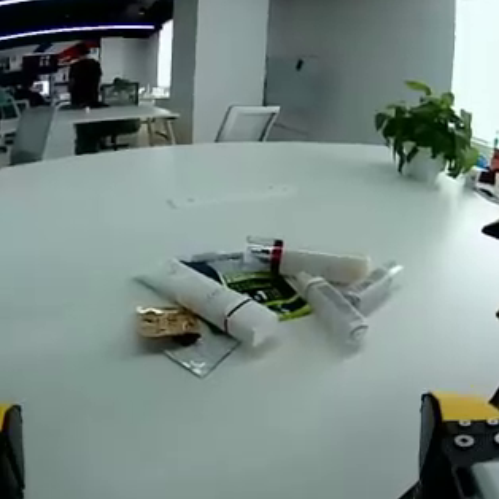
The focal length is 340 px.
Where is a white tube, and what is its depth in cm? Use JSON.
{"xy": [242, 318], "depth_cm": 31.5}
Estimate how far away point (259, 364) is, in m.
0.30
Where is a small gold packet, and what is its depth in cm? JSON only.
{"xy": [158, 320], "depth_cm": 33.4}
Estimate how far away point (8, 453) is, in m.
0.07
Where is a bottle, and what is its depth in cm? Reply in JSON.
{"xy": [348, 326], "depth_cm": 31.5}
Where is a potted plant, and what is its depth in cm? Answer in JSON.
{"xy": [426, 132], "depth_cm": 88.0}
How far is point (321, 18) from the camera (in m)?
2.75
